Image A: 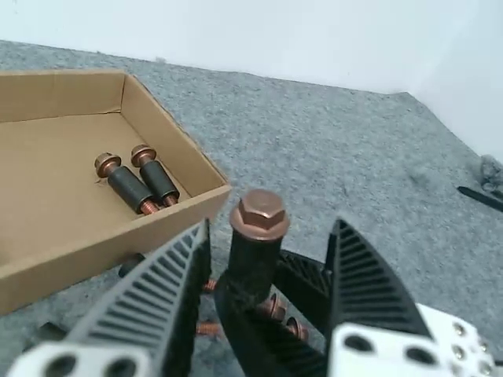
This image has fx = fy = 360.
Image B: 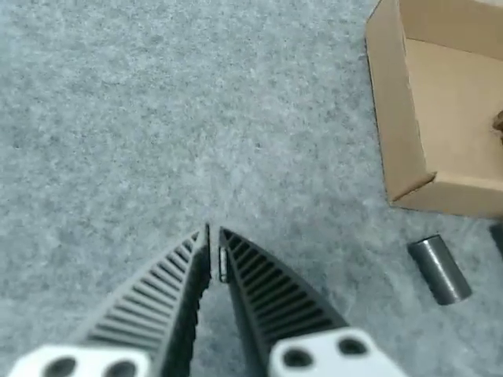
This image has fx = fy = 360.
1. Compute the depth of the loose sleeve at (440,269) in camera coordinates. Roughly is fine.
18 cm
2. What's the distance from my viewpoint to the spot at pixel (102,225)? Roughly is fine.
17 cm
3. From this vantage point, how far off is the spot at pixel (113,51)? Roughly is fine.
20 cm
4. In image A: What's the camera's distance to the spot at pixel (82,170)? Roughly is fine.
26 cm
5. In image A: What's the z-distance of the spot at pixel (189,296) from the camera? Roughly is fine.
9 cm
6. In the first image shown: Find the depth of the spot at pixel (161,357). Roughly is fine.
7 cm
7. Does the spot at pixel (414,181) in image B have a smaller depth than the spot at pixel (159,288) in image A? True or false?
False
